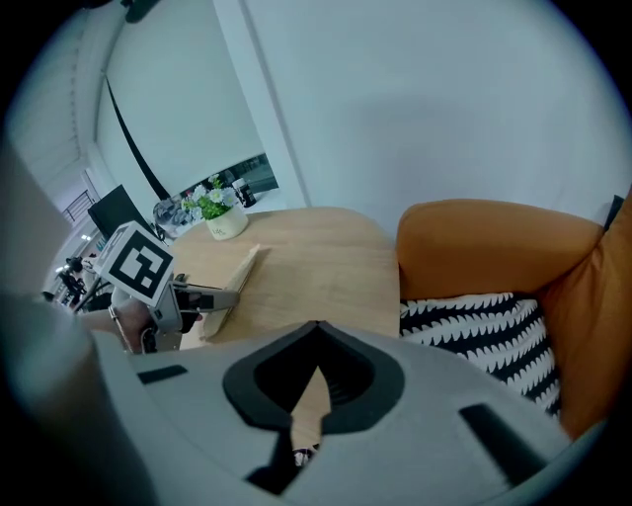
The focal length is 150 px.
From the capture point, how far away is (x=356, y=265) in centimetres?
24.4

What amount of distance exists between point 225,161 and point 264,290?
83.0cm

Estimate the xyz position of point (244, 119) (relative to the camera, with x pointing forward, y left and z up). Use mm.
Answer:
(490, 322, 569)

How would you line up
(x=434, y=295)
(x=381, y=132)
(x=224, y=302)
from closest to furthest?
(x=224, y=302) → (x=434, y=295) → (x=381, y=132)

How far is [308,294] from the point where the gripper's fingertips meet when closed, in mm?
122

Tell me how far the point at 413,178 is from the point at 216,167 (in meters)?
1.016

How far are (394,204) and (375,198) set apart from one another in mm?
69

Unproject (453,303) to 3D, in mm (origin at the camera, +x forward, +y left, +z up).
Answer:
(201, -238, -96)

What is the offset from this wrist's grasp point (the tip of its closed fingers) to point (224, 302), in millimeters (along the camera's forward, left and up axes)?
(87, 132, -27)

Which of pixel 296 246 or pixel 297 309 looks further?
pixel 296 246

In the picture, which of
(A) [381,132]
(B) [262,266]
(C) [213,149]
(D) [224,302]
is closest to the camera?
(D) [224,302]

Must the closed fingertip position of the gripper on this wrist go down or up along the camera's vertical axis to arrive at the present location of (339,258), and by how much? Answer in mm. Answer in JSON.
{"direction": "up", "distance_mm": 37}

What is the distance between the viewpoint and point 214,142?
61.6cm

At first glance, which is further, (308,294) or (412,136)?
(412,136)

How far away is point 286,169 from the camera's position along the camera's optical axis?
49.7 centimetres

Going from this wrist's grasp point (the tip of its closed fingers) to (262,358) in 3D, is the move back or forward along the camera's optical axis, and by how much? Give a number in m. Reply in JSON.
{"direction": "back", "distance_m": 0.048}

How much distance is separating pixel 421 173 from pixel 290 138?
0.430m

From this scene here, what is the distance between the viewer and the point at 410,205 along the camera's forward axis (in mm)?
454

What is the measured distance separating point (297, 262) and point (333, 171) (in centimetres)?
35.5

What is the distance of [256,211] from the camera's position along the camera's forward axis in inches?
28.11

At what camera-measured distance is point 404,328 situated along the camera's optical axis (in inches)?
8.74

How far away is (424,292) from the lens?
218 millimetres

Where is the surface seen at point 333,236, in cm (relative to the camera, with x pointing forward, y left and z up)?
(31.4, -3.2, 2.7)

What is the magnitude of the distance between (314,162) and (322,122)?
134 mm

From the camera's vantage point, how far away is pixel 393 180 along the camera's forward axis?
16.61 inches

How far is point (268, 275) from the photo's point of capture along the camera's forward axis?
0.908ft

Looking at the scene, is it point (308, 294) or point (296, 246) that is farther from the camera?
point (296, 246)
